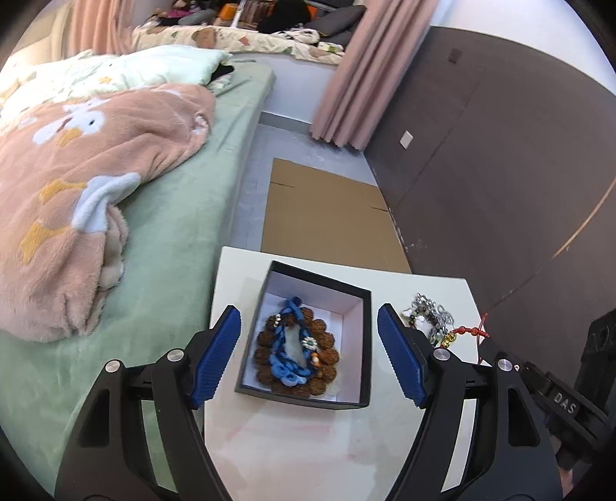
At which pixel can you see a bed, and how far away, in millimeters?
(173, 231), 266 millimeters

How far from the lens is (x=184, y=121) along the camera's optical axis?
0.363 meters

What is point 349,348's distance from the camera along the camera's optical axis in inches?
8.87

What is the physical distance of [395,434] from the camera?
191 millimetres

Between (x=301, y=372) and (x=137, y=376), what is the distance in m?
0.155

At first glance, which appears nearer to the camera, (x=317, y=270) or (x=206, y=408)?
(x=206, y=408)

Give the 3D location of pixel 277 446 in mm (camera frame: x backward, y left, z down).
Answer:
(-158, 28, 181)

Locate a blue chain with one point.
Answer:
(287, 376)

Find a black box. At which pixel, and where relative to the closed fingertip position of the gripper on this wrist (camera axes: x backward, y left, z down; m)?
(364, 347), offset (-0.072, -0.053, 0.058)

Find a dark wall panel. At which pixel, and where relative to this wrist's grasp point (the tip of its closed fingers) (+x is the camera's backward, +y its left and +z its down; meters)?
(501, 154), offset (-0.479, -0.718, -0.379)

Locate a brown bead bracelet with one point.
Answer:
(327, 366)

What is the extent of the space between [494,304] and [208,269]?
830 millimetres

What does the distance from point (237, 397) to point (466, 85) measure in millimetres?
1343

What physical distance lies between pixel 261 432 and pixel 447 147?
46.74 inches

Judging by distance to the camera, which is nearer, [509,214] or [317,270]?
[317,270]

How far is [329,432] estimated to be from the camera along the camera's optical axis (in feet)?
0.591

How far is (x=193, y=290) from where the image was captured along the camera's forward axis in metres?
0.235

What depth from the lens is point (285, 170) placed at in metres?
1.230

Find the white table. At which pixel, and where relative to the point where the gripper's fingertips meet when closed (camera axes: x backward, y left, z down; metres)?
[293, 443], offset (-0.033, 0.014, 0.147)

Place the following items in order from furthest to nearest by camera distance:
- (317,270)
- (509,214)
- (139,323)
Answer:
(509,214)
(317,270)
(139,323)

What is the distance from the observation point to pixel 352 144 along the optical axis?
1601mm

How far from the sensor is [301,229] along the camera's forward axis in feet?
3.259

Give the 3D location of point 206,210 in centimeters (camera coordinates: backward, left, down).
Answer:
(-31.3, 14.4, -5.3)
